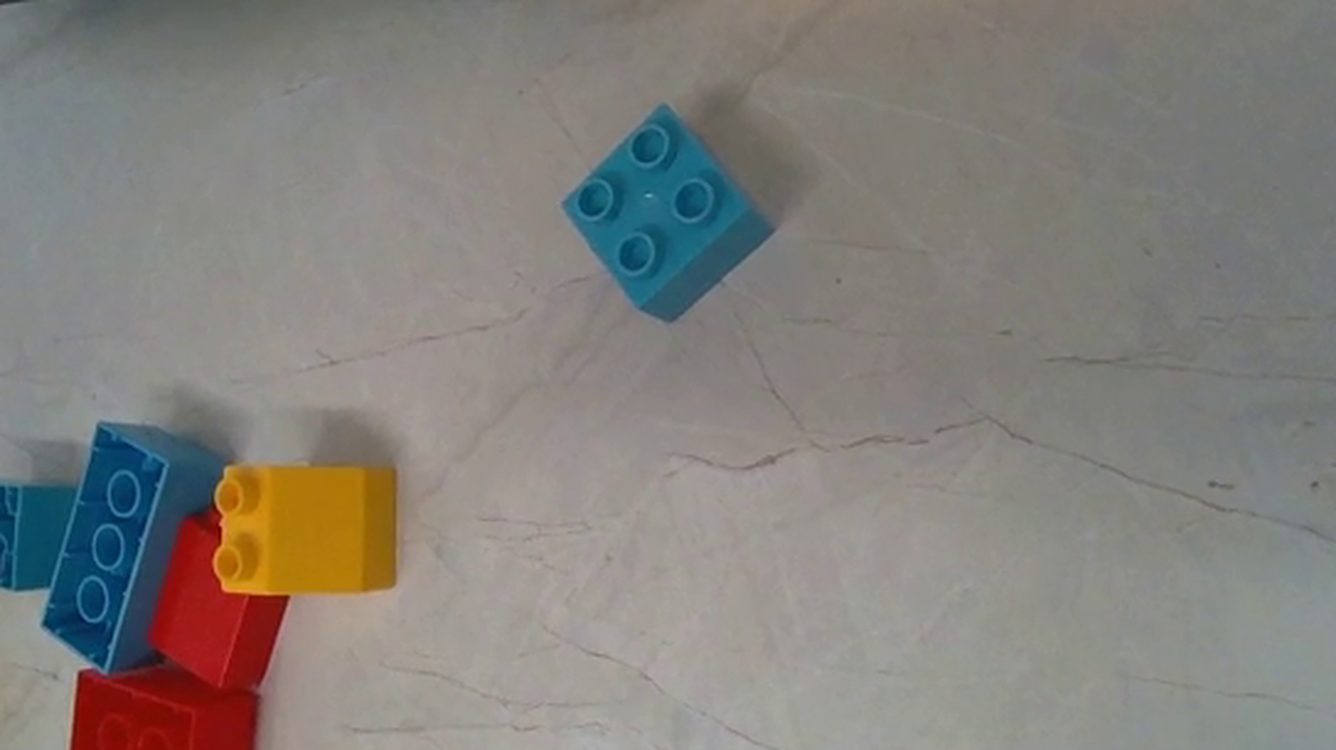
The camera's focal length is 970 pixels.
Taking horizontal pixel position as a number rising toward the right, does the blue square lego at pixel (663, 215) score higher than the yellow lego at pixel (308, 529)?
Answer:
Yes.
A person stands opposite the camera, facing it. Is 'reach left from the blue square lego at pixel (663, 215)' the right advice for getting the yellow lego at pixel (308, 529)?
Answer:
No.
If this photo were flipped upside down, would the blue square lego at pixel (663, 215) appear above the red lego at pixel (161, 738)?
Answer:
No.
